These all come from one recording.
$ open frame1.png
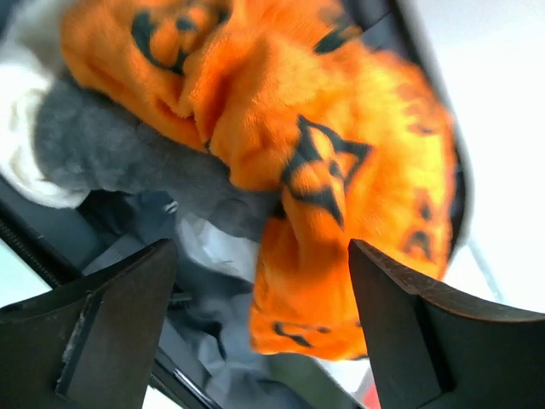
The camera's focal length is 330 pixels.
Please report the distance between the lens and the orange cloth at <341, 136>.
15.7 centimeters
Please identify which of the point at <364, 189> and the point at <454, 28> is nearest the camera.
The point at <364, 189>
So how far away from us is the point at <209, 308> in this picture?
29.6 centimeters
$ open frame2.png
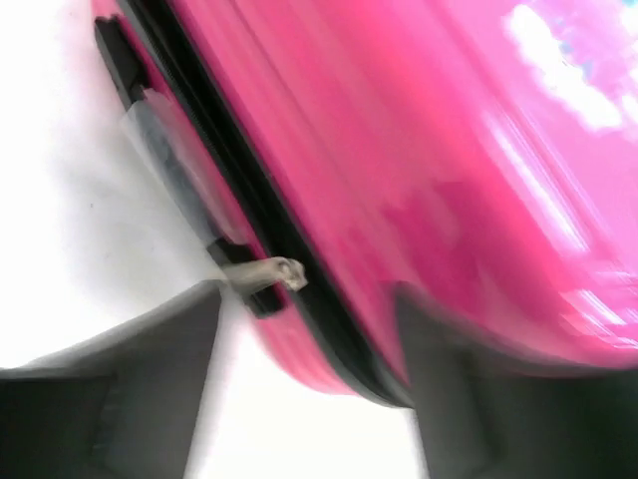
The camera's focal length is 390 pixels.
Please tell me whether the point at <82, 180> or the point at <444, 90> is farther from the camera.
The point at <82, 180>
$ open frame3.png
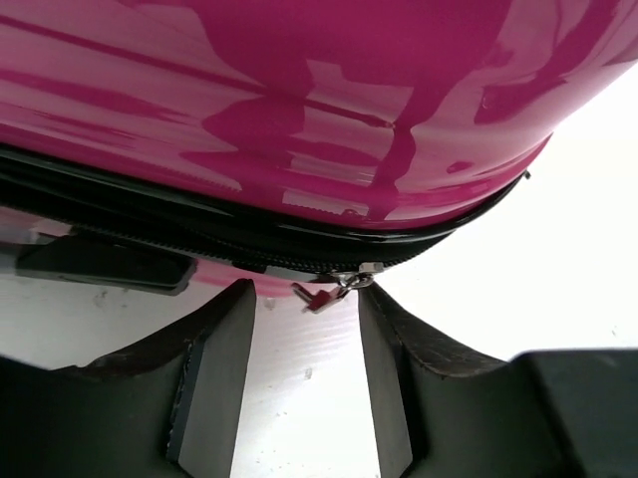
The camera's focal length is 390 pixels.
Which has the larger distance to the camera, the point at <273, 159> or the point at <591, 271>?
The point at <591, 271>
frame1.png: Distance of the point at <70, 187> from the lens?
18.6 centimeters
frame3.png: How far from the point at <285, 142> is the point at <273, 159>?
0.7 centimeters
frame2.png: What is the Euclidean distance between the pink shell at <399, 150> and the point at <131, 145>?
24.0 centimeters
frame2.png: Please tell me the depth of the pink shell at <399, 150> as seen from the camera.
16.2 centimeters
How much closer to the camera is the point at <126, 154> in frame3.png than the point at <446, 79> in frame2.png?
5.7 centimeters
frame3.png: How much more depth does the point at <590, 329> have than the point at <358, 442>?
6.5 centimeters
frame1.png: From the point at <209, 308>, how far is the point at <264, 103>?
21.0 centimeters
